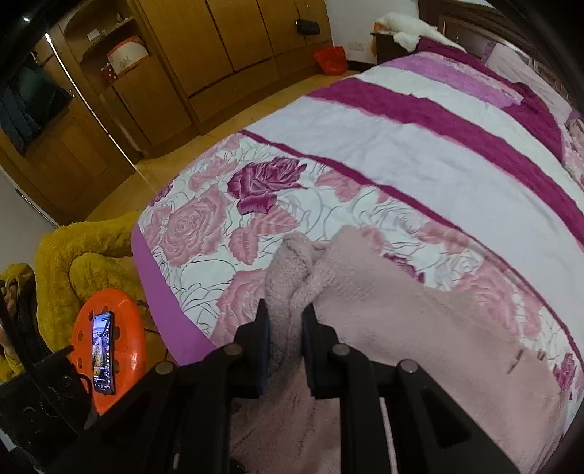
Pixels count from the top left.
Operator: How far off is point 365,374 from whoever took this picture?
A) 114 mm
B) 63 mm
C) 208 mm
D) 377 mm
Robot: B
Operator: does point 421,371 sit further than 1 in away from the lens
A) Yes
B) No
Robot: A
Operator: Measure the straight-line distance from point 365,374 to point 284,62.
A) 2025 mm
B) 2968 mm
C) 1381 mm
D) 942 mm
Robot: A
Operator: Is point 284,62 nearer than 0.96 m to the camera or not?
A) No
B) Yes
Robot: A
